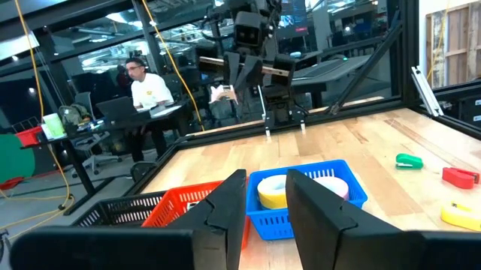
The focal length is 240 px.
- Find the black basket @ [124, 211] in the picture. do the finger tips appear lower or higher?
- higher
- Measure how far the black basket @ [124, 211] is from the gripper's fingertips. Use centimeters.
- 43 cm
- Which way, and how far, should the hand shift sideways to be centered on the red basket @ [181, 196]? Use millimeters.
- 119 mm to the left
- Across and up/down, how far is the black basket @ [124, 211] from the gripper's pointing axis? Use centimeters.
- 23 cm to the left / 23 cm down
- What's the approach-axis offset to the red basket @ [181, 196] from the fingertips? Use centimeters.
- 27 cm
